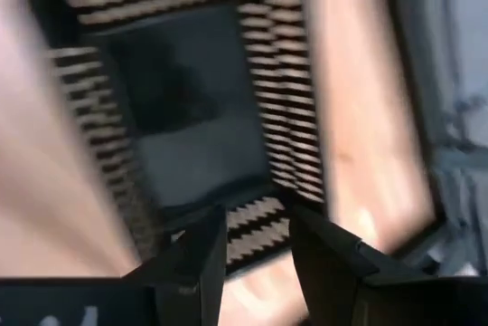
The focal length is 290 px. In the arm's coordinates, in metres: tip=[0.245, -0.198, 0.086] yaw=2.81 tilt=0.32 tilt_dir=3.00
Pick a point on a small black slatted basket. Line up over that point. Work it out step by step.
Small black slatted basket: pixel (192, 119)
Going straight down, the gripper lands at: (208, 153)
Offset right in the picture ≈ -0.009 m
Offset up in the picture ≈ 0.023 m
Picture right, in the arm's axes = (cos(yaw), sin(yaw)) = (cos(2.81), sin(2.81)) = (-0.946, 0.326)
Picture up, in the arm's axes = (-sin(yaw), cos(yaw)) = (-0.326, -0.946)
Move = offset right * picture right + offset up * picture up = -0.009 * (-0.946, 0.326) + 0.023 * (-0.326, -0.946) = (0.001, -0.025) m
New position = tip + move = (0.245, -0.198) + (0.001, -0.025) = (0.246, -0.223) m
Distance to move = sqrt(0.001^2 + (-0.025)^2) = 0.025 m
Lined up to begin with (within 0.02 m)? 0.025 >= 0.02, so no
